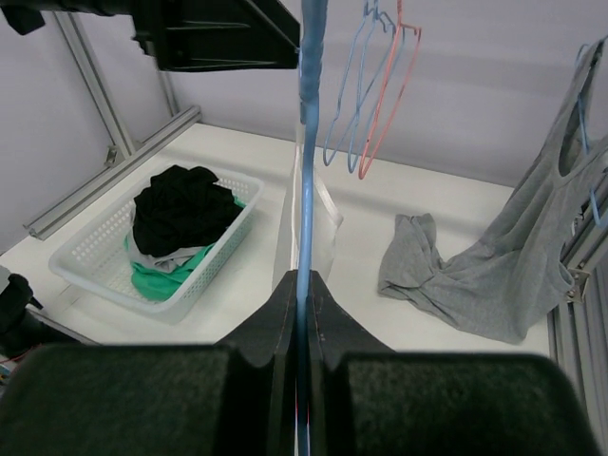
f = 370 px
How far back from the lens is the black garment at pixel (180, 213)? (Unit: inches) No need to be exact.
~26 in
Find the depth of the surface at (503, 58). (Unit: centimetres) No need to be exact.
~74 cm
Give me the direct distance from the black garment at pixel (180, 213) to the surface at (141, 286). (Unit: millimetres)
~153 mm
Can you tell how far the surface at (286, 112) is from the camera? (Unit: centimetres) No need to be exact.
~104 cm
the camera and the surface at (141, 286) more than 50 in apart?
No
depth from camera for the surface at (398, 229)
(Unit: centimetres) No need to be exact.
~76 cm
